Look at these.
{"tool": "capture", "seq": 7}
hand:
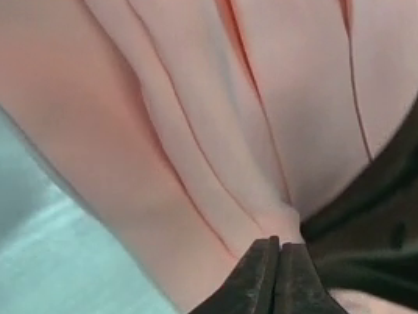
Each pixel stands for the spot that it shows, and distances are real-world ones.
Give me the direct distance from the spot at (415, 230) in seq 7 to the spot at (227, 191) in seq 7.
6.0 cm
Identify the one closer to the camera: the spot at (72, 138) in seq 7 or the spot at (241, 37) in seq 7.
the spot at (72, 138) in seq 7
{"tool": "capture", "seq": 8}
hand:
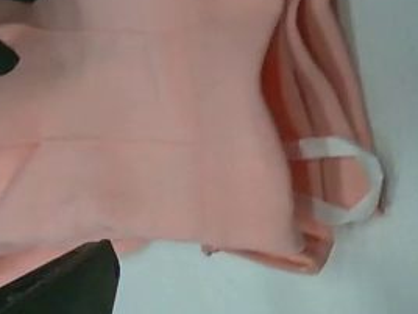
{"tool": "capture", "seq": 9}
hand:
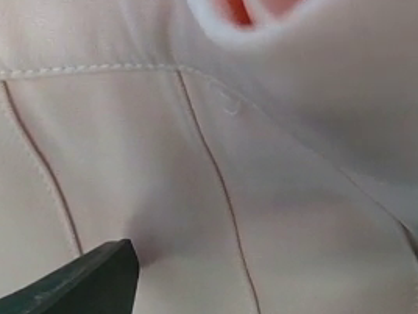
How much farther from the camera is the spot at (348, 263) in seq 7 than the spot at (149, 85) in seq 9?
6.4 cm
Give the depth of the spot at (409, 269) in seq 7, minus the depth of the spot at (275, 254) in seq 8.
-2.9 cm
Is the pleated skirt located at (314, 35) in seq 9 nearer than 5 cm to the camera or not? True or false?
false
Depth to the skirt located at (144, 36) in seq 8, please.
23.4 cm
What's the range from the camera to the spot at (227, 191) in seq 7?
19.0 cm
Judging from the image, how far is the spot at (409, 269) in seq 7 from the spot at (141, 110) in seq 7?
9.6 cm
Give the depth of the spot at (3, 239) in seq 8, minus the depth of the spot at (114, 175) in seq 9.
16.4 cm
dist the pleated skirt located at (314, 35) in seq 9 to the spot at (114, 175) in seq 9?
6.8 cm
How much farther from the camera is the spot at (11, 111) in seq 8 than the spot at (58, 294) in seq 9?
18.8 cm
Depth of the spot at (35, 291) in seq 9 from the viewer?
11.3 cm
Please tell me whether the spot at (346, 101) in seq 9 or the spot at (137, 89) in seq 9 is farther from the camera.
the spot at (137, 89) in seq 9
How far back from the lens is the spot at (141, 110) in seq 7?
17.7 cm
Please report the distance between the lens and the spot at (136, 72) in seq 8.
24.1 cm
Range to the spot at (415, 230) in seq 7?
15.6 cm
